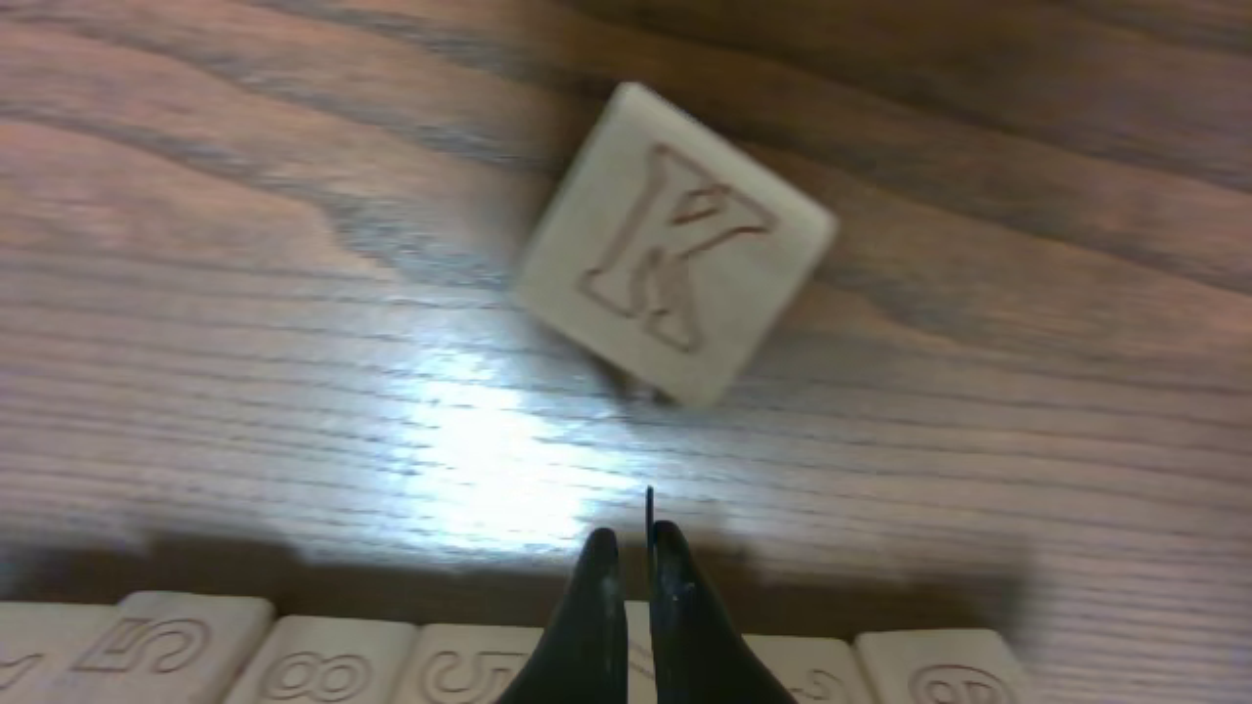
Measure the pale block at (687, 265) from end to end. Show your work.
Physical span ≈ 3.0 cm
Edge pixels: (564, 184), (771, 321)
Apparent span = √((771 - 564)² + (321 - 184)²) = 248 px
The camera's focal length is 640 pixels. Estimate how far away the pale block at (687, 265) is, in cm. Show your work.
Distance = focal length · physical span / apparent span = 640 · 3.0 / 248 = 7.7 cm
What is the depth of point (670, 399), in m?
0.115
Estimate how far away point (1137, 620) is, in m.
0.130
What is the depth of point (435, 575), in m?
0.128
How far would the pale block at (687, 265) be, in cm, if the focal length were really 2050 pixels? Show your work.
Distance = focal length · physical span / apparent span = 2050 · 3.0 / 248 = 24.8 cm
